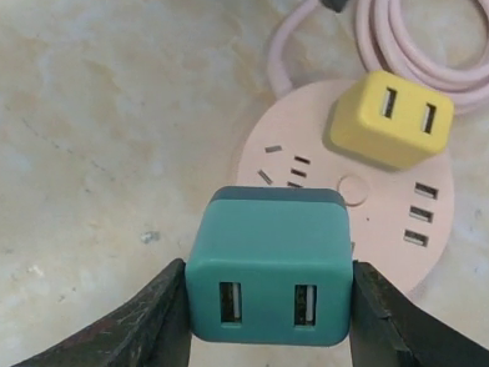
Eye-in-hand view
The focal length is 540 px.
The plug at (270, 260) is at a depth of 124 mm.
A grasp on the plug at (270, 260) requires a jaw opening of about 38 mm.
